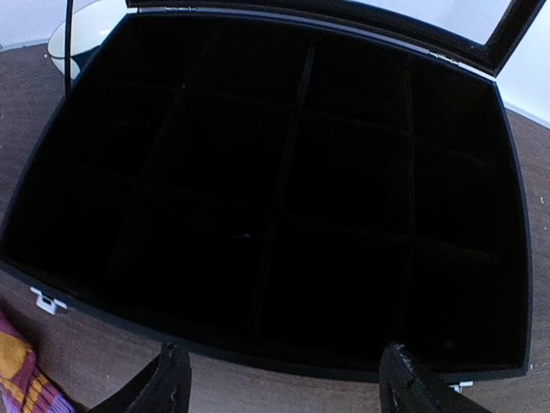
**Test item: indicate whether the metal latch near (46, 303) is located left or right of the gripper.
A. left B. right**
A

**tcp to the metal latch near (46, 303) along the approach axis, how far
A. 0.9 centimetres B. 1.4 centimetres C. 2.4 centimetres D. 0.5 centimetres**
C

